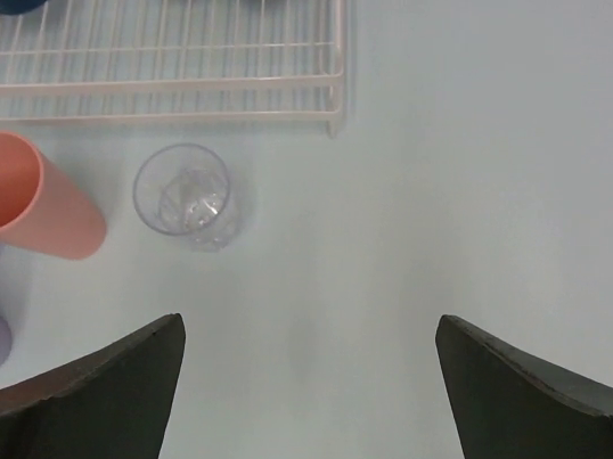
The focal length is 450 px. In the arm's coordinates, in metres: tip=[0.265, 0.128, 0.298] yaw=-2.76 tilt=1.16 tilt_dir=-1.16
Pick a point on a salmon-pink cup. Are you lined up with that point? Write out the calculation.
Salmon-pink cup: pixel (7, 194)
Going straight down, the gripper lands at: (334, 373)
Offset right in the picture ≈ -0.284 m
Offset up in the picture ≈ 0.153 m
Picture right, in the arm's axes = (cos(yaw), sin(yaw)) = (cos(-2.76), sin(-2.76)) = (-0.928, -0.372)
Picture up, in the arm's axes = (-sin(yaw), cos(yaw)) = (0.372, -0.928)
Move = offset right · picture right + offset up · picture up = -0.284 · (-0.928, -0.372) + 0.153 · (0.372, -0.928) = (0.320, -0.036) m
New position = tip + move = (0.265, 0.128) + (0.320, -0.036) = (0.585, 0.092) m
Length of the move = √(0.320² + (-0.036)²) = 0.322 m
Lined up (within 0.02 m)? 0.322 ≥ 0.02, so no
